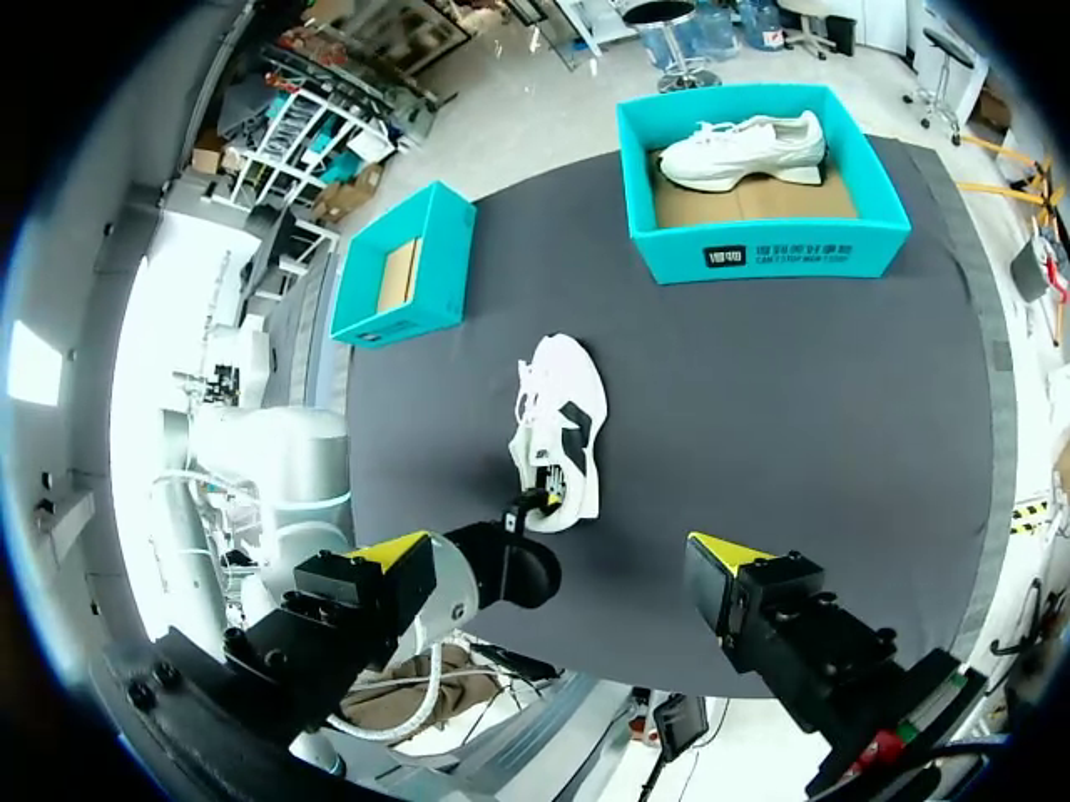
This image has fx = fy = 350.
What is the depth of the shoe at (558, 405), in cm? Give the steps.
Actual span: about 29.0 cm
Opposite edges: (549, 532), (564, 334)
Apparent span = sqrt((564 - 549)^2 + (532 - 334)^2) = 199 px
Distance from the camera = focal length * actual span / apparent span = 350 * 29.0 / 199 = 51.0 cm
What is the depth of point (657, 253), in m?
0.41
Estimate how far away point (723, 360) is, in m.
0.45
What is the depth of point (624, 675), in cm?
46.4
